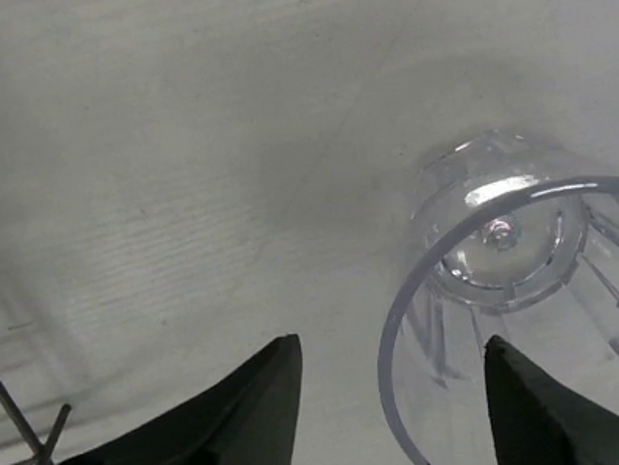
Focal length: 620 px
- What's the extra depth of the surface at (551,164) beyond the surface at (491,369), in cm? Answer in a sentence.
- The distance from the camera to the surface at (551,164) exceeds that to the surface at (491,369) by 6.7 cm.
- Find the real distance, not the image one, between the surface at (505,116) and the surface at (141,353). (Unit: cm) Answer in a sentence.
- The surface at (505,116) and the surface at (141,353) sit about 15.4 cm from each other.
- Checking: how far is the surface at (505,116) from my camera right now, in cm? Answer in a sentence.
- The estimated depth of the surface at (505,116) from the camera is 19.0 cm.
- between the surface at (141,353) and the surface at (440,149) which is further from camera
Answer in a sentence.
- Between the surface at (440,149) and the surface at (141,353), the one that lies farther from the camera is the surface at (141,353).
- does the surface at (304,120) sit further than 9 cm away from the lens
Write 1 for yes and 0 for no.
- 1
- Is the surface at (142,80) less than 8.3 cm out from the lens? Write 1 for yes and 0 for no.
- 0
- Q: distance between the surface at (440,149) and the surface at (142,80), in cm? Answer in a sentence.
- Going straight from the surface at (440,149) to the surface at (142,80) covers 9.5 cm.
